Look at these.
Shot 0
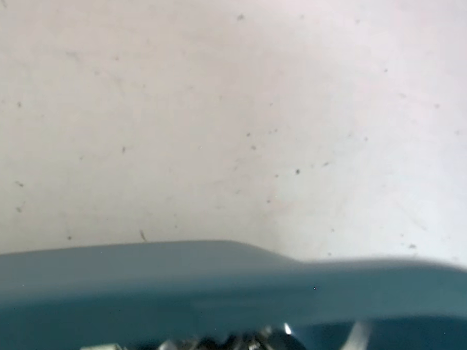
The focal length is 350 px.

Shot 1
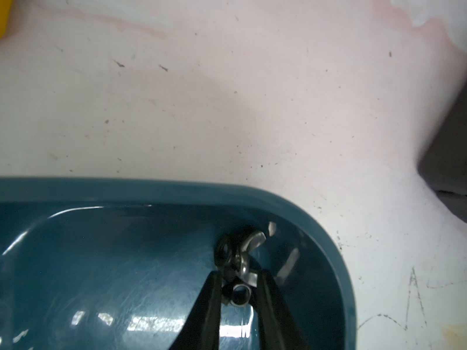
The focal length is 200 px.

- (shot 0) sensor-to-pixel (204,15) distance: 10.1 cm
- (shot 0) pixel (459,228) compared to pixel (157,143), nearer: Pixel (157,143)
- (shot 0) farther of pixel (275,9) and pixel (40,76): Pixel (275,9)
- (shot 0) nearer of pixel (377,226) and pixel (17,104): Pixel (17,104)
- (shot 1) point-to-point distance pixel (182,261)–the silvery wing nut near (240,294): 4.0 cm
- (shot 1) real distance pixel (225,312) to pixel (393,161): 16.4 cm
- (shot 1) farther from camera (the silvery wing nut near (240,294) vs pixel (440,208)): Pixel (440,208)
